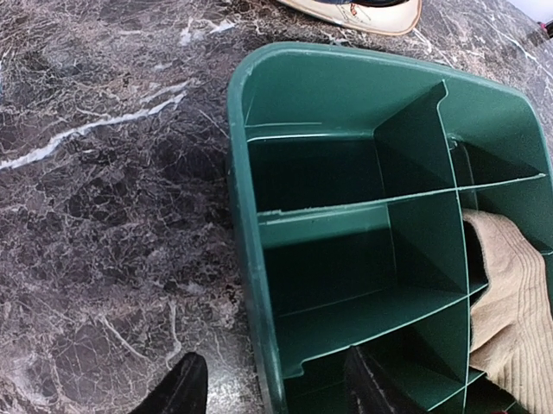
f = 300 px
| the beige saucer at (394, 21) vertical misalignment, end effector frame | 150 millimetres up |
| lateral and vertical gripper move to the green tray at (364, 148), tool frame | 64 millimetres right, 42 millimetres up |
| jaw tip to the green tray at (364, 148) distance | 156 millimetres |
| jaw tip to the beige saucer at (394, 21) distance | 269 millimetres |
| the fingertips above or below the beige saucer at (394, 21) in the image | below |
